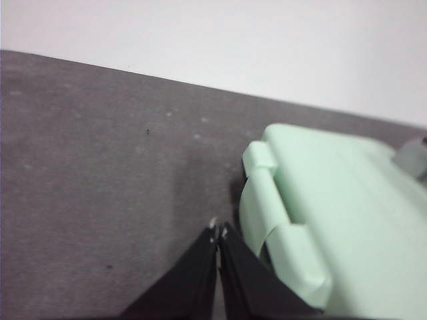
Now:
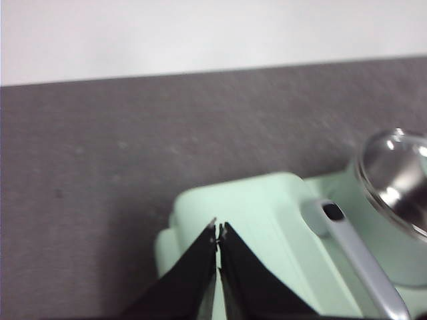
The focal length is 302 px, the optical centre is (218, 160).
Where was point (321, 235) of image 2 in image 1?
[419, 175]
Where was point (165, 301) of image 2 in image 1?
on the gripper
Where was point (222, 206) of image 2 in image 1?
[312, 139]
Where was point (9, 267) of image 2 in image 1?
[93, 160]
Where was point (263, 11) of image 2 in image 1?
[343, 57]
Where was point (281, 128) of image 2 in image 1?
hidden
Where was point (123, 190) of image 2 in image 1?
[202, 145]
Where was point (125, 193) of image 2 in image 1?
[203, 147]
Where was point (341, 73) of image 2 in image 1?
[409, 132]
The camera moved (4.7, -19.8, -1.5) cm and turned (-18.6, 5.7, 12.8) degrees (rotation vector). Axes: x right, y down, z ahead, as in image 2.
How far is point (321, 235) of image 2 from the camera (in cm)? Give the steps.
Match in image 1: (419, 175)
Lens distortion: small
Corrected for the turn = (419, 175) rotated by (18.6, -5.7, -12.8) degrees = (376, 35)
Parallax in y = 35 − 235 = -200 px
Pixels from centre = 35 − 160 = -125 px
Depth = (focal length × move down − pixels from centre × move ahead) ÷ parallax = (302 × (-19.8) − (-125) × (-1.5)) ÷ (-200) = (-5979.6 − 187.5) ÷ (-200) = -6167.1 ÷ (-200) = 30.8 cm
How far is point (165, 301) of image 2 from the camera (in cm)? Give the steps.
Match in image 1: it moves with the camera, so can't triangulate
Depth ≈ 7.2 cm
